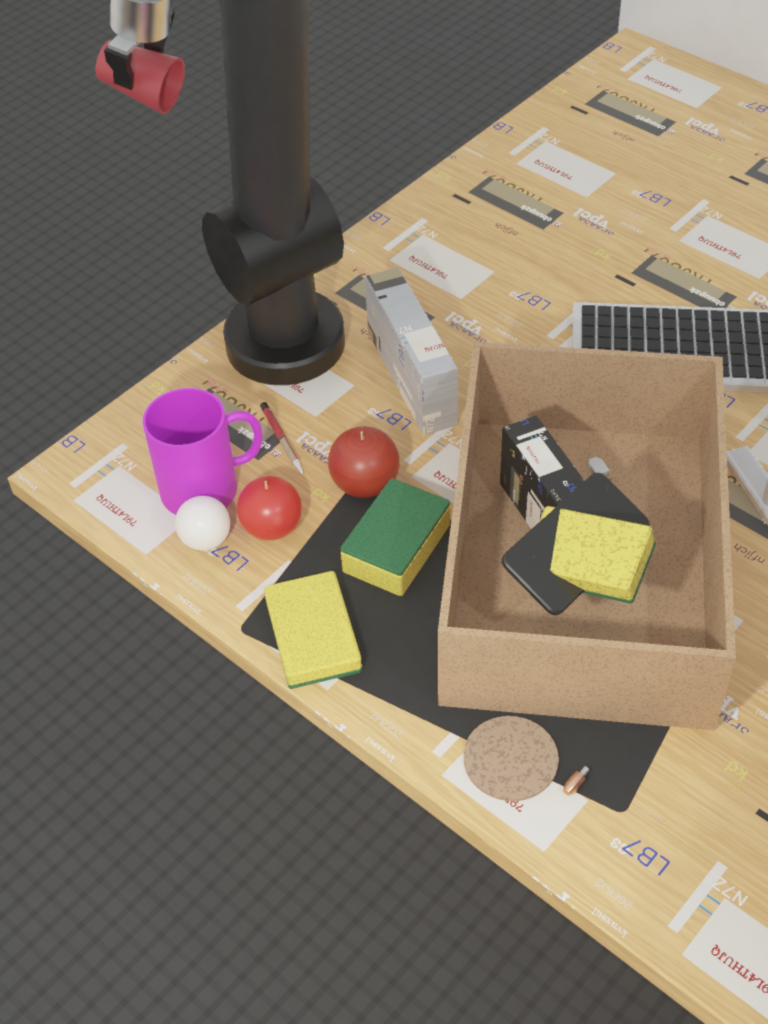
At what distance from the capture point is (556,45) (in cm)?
374.4

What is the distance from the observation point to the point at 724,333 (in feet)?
5.283

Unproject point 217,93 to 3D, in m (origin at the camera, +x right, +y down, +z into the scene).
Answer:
(-0.442, -1.110, 3.650)

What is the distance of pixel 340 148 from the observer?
3.471 meters

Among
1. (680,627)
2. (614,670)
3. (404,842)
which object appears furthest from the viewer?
(404,842)

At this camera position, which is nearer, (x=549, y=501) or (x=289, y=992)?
(x=549, y=501)

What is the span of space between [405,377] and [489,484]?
0.160 m

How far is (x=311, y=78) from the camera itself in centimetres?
368.0

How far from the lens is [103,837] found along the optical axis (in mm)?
2258

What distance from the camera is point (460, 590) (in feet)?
4.588

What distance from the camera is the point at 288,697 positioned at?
134.2 centimetres

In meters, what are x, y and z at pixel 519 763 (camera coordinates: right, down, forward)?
(0.125, 0.231, 1.266)

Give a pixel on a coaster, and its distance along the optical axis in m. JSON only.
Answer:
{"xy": [510, 758], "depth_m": 1.270}

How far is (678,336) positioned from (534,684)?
21.45 inches

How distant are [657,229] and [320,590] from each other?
718 mm

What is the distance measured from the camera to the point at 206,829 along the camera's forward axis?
7.418ft

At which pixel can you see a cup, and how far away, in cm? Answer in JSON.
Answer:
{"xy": [148, 77], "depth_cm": 160.1}

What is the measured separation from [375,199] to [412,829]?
167.5 cm

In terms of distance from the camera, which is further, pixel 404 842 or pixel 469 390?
pixel 404 842
